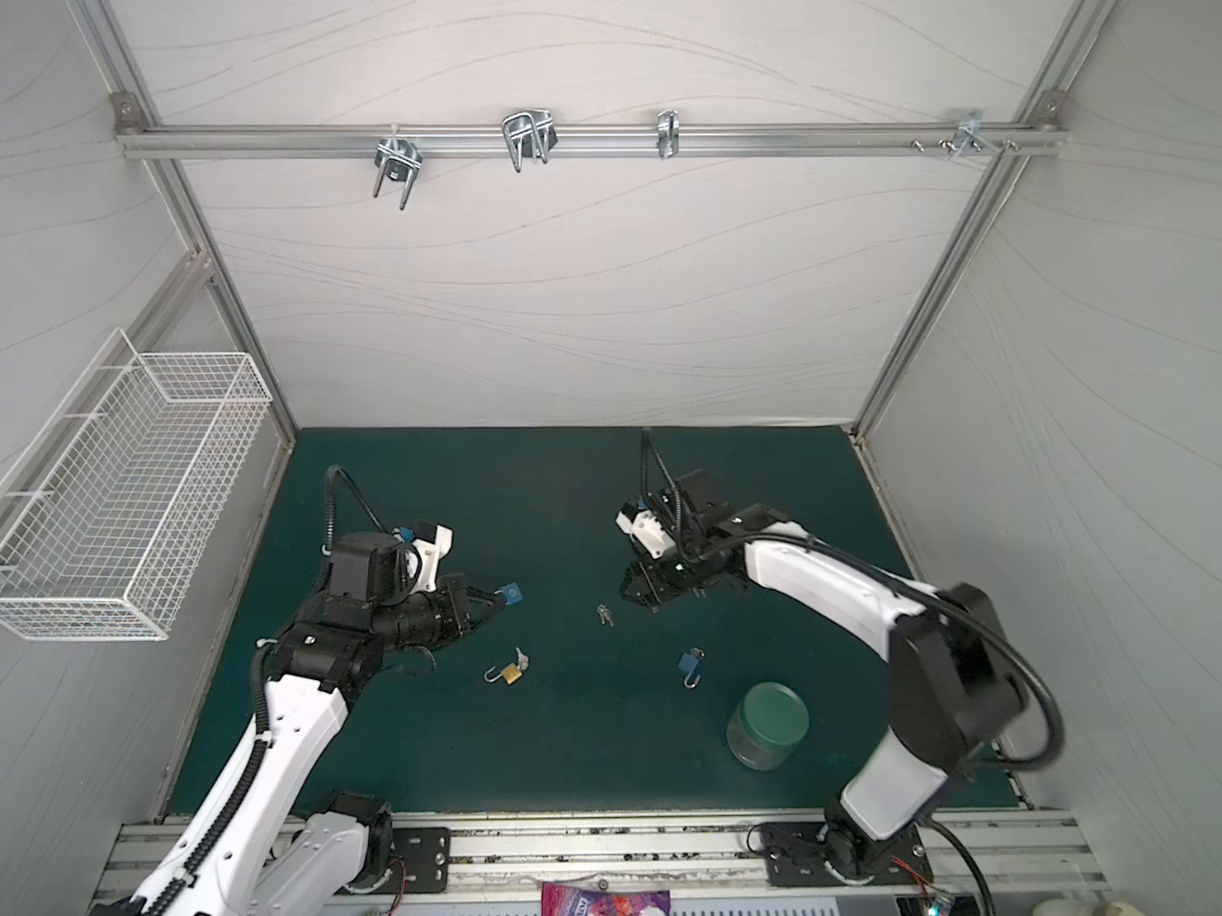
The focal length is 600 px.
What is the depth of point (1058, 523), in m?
0.803
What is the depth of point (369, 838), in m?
0.649
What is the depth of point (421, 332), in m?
1.084
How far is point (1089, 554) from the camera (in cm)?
75.5
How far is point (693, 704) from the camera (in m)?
0.885
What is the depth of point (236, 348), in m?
1.077
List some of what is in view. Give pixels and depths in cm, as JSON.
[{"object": "white wire basket", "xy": [101, 531], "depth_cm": 69.2}, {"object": "small blue padlock", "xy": [689, 662], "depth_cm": 91.7}, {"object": "brass padlock with key", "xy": [511, 674], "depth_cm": 90.2}, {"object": "aluminium base rail", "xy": [497, 852], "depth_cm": 76.3}]
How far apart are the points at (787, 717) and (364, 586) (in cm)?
55.0
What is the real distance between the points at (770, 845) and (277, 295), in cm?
110.4
